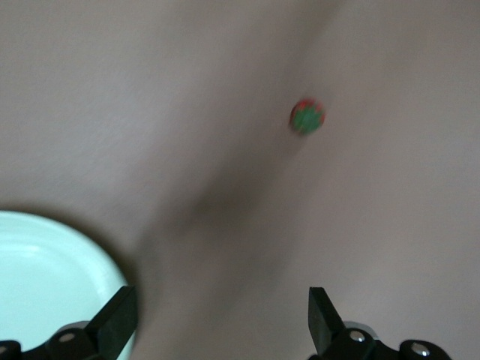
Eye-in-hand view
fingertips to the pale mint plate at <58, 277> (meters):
0.166
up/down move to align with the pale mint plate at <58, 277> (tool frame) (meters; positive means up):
-0.025
